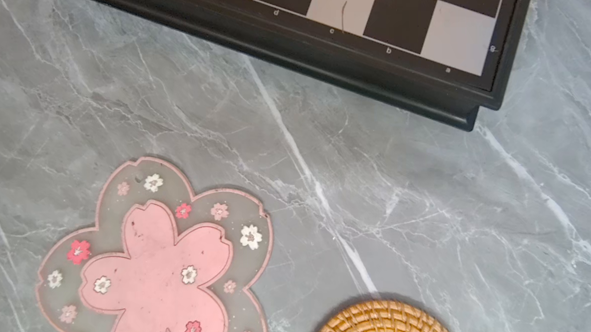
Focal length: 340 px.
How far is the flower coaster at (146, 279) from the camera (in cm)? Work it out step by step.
Physical span ≈ 13.7 cm
Edge pixels: (40, 279), (249, 290)
Span in pixels = √((249 − 40)² + (290 − 279)²) = 209 px
Depth = focal length × physical span ÷ span in pixels = 340 × 13.7 ÷ 209 = 22.3 cm
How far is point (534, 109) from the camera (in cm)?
22.8
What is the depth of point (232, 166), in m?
0.229
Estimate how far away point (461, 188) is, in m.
0.222
